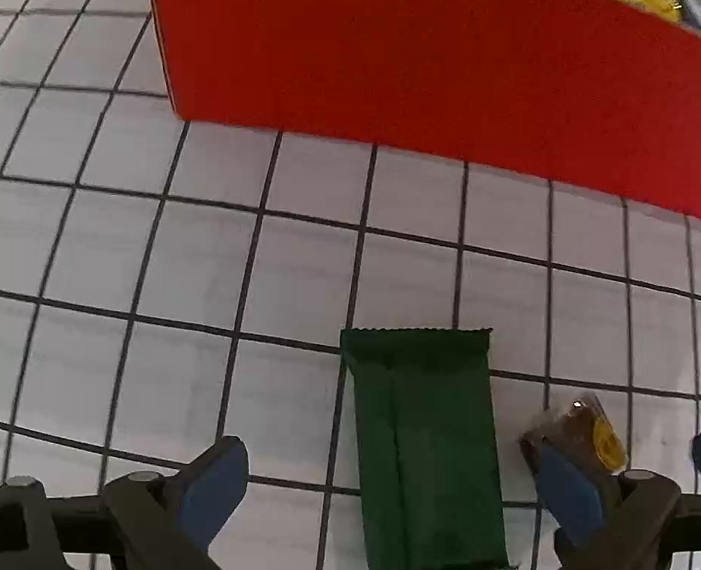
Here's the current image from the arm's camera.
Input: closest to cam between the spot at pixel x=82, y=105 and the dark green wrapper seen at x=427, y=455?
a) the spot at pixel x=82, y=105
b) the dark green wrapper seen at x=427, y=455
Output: b) the dark green wrapper seen at x=427, y=455
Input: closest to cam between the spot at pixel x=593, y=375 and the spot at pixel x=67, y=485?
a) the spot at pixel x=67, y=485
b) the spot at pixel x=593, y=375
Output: a) the spot at pixel x=67, y=485
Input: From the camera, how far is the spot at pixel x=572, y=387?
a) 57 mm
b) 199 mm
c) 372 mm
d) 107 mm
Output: b) 199 mm
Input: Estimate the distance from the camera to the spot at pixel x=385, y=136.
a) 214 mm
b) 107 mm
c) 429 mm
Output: a) 214 mm
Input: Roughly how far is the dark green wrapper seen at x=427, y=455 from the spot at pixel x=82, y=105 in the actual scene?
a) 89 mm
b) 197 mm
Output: b) 197 mm
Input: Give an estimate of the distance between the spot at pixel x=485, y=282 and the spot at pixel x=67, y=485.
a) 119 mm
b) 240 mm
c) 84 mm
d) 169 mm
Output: d) 169 mm
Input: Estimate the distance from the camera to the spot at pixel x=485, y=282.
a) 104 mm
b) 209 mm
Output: b) 209 mm
